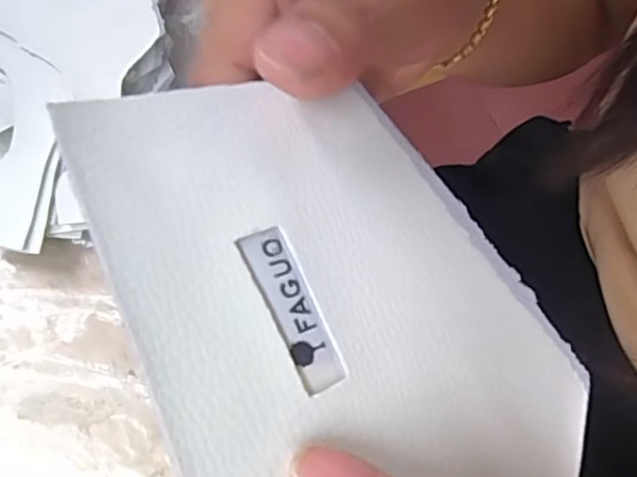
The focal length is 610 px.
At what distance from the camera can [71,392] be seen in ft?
1.060

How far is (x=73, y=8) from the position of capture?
0.365 metres

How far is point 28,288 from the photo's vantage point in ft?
1.109

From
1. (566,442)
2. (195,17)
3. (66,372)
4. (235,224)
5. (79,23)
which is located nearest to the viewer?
(235,224)

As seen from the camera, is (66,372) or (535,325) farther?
(66,372)

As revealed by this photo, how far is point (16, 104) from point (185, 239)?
0.911 ft

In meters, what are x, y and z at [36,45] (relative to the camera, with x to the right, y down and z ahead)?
(-0.164, -0.111, 0.348)

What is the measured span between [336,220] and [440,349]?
38 mm

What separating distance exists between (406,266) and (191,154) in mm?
56

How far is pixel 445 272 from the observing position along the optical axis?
0.492 ft

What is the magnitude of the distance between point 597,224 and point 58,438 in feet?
1.037

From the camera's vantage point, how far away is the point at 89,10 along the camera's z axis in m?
0.367

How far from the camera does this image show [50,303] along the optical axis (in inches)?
13.27

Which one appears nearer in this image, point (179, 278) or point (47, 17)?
point (179, 278)

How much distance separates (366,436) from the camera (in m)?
0.123

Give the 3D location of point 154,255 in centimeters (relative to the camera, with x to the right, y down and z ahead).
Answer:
(-3.1, 0.3, 11.2)

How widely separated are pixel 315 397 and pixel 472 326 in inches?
1.93

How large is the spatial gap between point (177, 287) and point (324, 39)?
6.0cm

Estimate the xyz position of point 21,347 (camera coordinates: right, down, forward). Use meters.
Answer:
(-0.166, 0.061, 0.328)

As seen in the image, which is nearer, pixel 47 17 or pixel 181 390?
pixel 181 390

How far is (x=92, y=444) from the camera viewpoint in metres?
0.317

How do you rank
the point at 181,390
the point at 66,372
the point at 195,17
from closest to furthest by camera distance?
1. the point at 181,390
2. the point at 66,372
3. the point at 195,17

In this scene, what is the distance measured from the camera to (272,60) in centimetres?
12.2
